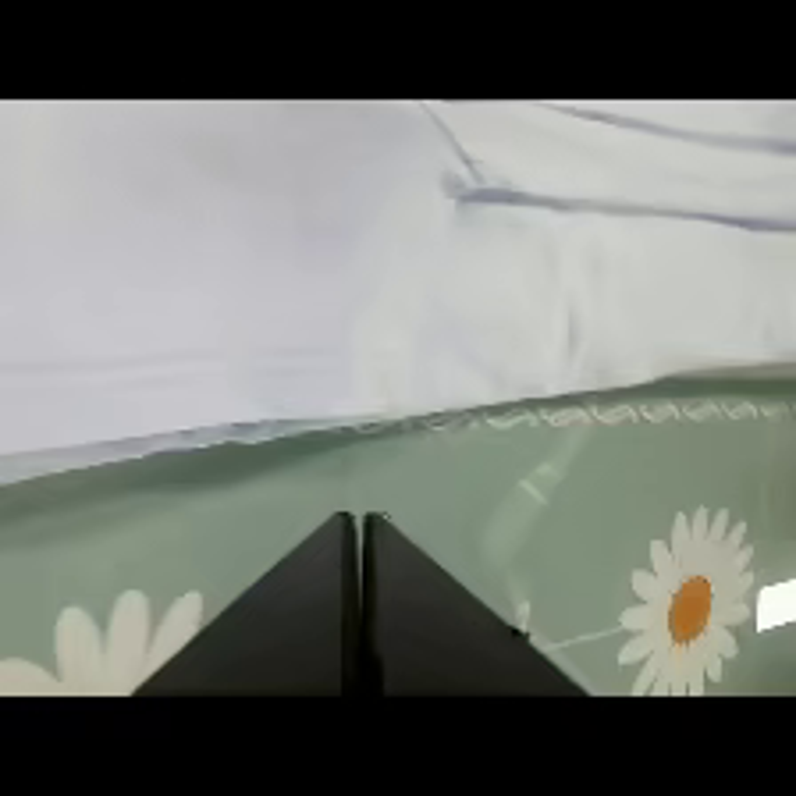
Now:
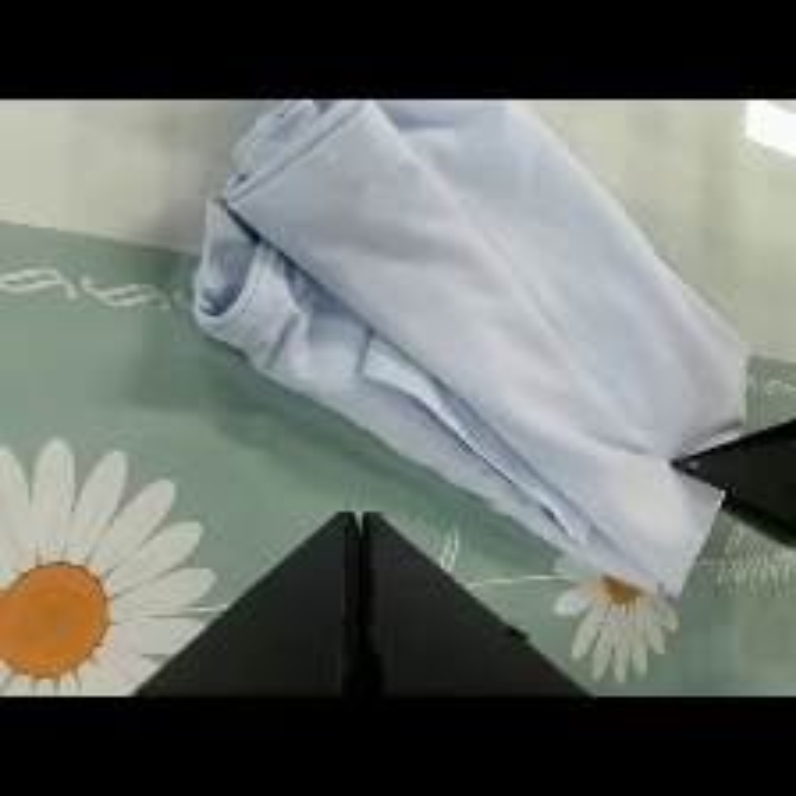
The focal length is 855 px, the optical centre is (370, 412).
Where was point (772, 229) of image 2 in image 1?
out of view
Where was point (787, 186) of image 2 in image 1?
out of view
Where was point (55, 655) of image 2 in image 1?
out of view
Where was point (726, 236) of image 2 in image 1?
out of view
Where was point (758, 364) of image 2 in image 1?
out of view
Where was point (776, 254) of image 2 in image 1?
out of view
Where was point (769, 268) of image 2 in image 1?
out of view
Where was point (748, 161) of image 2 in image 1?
out of view
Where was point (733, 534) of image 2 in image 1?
out of view
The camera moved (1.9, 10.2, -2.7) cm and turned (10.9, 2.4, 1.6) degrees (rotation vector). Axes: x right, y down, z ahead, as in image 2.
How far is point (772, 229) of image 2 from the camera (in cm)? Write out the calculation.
In image 1: out of view, so can't triangulate
Depth by eye ≈ 59.7 cm
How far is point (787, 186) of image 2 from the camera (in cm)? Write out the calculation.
In image 1: out of view, so can't triangulate
Depth by eye ≈ 61.3 cm
